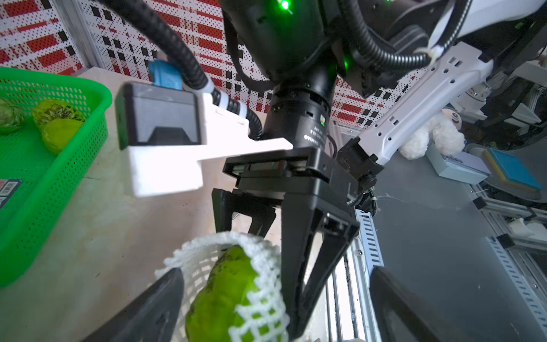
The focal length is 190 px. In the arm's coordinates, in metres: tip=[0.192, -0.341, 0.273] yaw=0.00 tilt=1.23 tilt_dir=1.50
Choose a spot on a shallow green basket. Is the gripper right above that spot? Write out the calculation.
Shallow green basket: pixel (50, 175)
Where the gripper would land: (269, 290)
Offset right in the picture ≈ -0.289 m
Offset up in the picture ≈ 0.147 m
Picture right, in the arm's axes = (cos(yaw), sin(yaw)) = (cos(0.00), sin(0.00)) = (1.000, 0.000)
Picture up, in the arm's axes = (-sin(yaw), cos(yaw)) = (0.000, 1.000)
Move = offset right × picture right + offset up × picture up = -0.289 × (1.000, 0.000) + 0.147 × (0.000, 1.000) = (-0.289, 0.147) m
Target = tip + move = (0.192, -0.341) + (-0.289, 0.147) = (-0.097, -0.194) m
Length of the move = √((-0.289)² + 0.147²) = 0.324 m
Lined up (within 0.02 m)? 0.324 ≥ 0.02, so no
